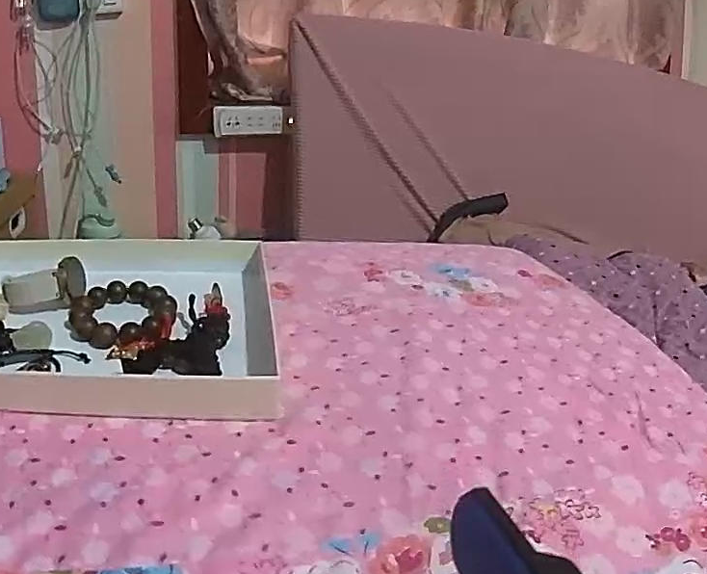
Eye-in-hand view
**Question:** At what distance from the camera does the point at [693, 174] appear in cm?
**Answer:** Approximately 148.7 centimetres.

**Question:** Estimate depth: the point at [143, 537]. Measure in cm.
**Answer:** It's about 26.4 centimetres away.

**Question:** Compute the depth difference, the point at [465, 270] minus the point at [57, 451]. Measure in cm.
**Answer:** The gap is 32.5 centimetres.

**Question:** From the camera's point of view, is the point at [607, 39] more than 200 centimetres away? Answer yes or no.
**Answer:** No.

